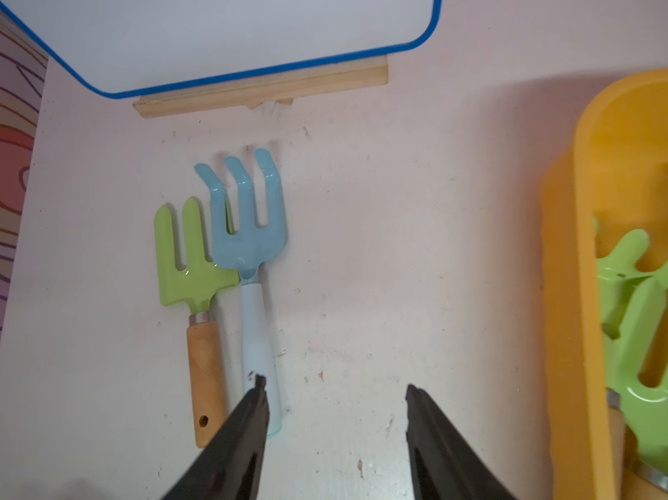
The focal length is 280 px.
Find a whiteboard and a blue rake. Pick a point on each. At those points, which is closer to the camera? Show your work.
Whiteboard: at (213, 34), depth ≈ 20.5 cm
Blue rake: at (248, 244), depth ≈ 24.0 cm
Compare the depths: 20.5 < 24.0
Closer to the camera: whiteboard
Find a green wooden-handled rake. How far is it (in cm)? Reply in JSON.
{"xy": [190, 268], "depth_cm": 24.3}
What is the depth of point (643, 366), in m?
0.181
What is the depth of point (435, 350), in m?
0.205
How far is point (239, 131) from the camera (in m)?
0.272
